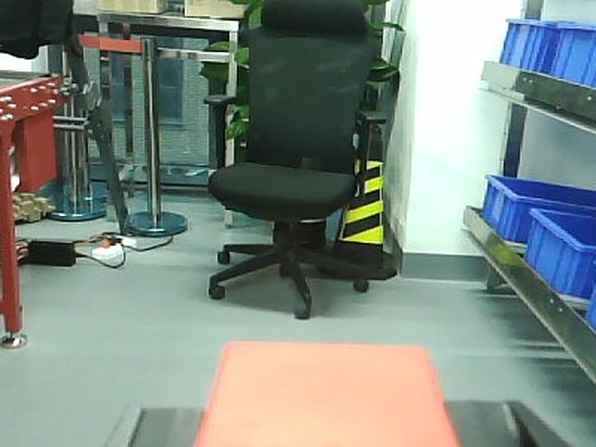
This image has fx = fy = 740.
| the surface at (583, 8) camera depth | 267.7 centimeters. |
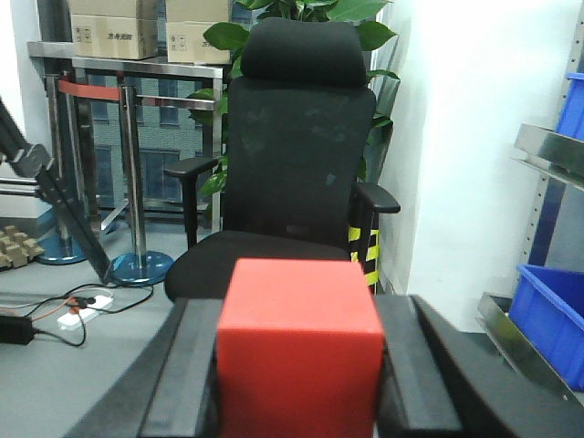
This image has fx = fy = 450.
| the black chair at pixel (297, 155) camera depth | 147.3 centimeters. |
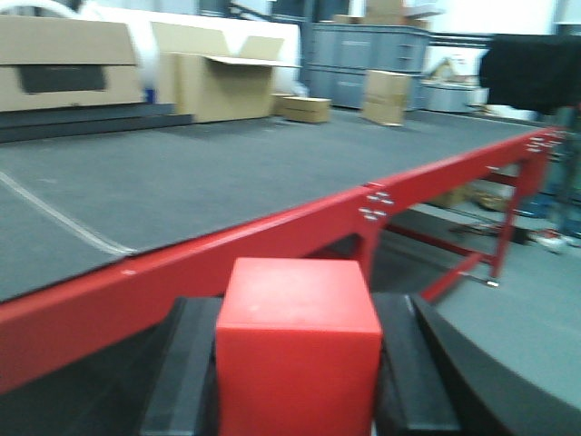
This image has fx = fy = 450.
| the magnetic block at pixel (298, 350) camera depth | 9.3 centimeters. |
